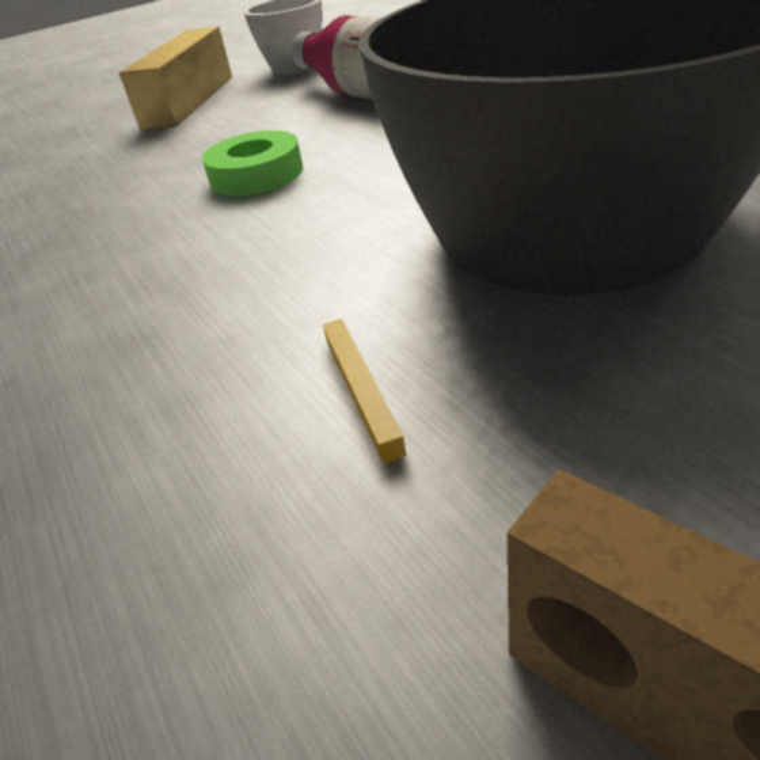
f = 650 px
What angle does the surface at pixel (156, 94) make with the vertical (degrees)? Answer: 0
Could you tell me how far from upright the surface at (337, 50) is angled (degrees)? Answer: 25
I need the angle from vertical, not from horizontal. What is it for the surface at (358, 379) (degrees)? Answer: 89
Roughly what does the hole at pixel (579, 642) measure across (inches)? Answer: 1.0
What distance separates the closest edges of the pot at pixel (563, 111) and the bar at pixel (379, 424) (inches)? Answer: 2.5
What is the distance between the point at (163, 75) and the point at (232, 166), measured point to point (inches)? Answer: 7.4
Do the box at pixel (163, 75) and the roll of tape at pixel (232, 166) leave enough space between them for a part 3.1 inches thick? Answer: Yes
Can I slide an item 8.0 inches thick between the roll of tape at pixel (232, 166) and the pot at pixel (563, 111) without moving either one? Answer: No
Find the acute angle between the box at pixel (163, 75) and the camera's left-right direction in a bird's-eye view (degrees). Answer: 79
